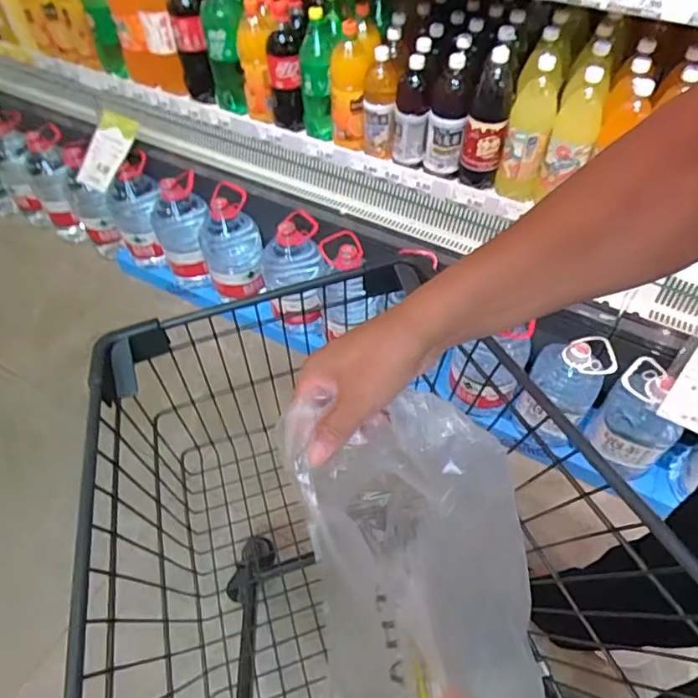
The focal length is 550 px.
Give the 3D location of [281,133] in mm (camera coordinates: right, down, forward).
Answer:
(-167, -535, 1358)

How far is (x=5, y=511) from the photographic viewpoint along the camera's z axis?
129.0 cm

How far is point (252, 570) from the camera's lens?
0.702m

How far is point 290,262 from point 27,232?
98.6cm

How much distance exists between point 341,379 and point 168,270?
4.144 feet

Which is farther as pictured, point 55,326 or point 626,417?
point 55,326

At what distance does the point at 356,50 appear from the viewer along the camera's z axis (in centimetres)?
117.0

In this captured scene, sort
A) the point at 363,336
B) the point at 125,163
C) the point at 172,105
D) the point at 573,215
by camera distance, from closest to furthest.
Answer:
the point at 573,215 < the point at 363,336 < the point at 125,163 < the point at 172,105

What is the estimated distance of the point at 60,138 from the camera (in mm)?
1551

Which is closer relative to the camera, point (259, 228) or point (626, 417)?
point (626, 417)

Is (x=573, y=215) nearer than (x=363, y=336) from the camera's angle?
Yes

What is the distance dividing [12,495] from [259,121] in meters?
1.100

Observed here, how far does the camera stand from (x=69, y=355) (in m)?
1.422

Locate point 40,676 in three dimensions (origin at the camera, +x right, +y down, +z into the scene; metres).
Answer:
(-0.545, 0.579, 0.968)

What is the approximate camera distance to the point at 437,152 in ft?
3.847

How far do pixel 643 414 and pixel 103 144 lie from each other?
1395 millimetres

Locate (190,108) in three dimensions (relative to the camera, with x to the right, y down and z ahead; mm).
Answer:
(-426, -646, 1470)

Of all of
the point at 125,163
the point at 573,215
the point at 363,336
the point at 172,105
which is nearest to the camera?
the point at 573,215

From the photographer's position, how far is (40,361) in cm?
139.8

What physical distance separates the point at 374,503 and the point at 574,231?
377mm

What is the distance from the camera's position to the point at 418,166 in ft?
4.068

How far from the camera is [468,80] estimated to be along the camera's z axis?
3.559ft

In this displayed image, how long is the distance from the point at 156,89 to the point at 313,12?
0.614m
